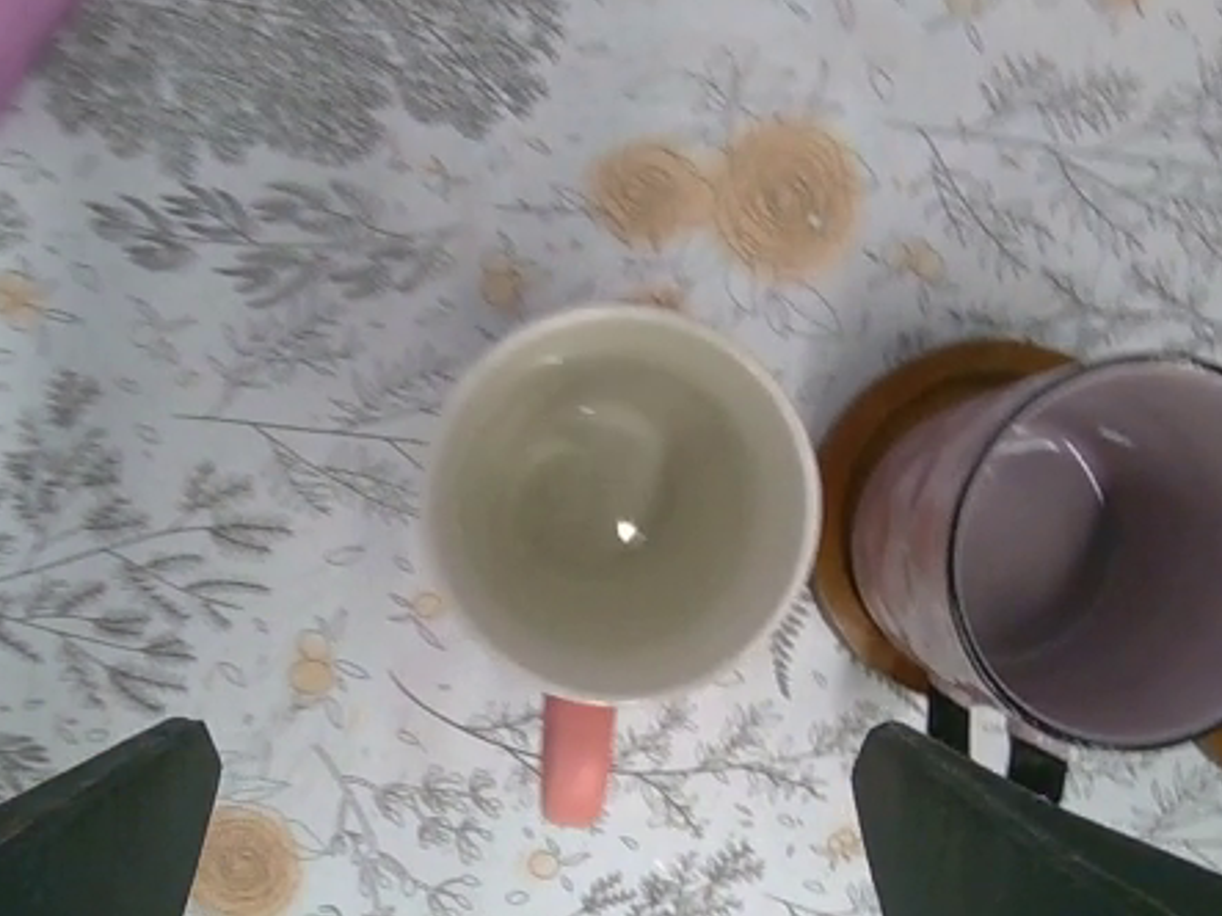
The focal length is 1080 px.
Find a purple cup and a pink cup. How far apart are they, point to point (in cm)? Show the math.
Purple cup: pixel (1129, 547), depth ≈ 30.6 cm
Pink cup: pixel (622, 506), depth ≈ 31.8 cm
Gap across the image ≈ 14.6 cm
Depth gap = 31.8 - 30.6 = 1.2 cm
Distance = sqrt(gap across the image^2 + depth gap^2) = sqrt(14.6^2 + 1.2^2) = 14.6 cm
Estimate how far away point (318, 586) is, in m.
0.33
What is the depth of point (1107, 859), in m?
0.10
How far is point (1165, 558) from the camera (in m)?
0.29
